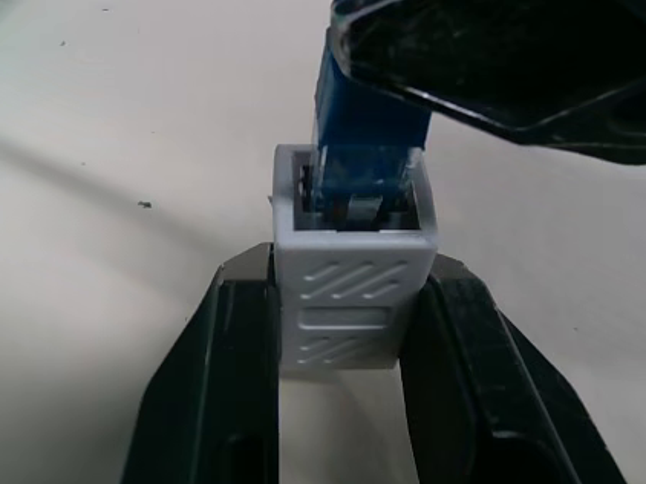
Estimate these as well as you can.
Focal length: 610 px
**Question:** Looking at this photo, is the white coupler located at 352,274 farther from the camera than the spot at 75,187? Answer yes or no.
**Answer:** no

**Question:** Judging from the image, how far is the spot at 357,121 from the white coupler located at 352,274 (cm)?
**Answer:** around 2.1 cm

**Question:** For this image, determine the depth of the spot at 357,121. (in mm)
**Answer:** around 72 mm

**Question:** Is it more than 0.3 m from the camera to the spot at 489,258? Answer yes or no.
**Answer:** no

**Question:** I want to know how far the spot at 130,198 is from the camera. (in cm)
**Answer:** around 13.1 cm

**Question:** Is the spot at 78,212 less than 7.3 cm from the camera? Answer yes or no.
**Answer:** no

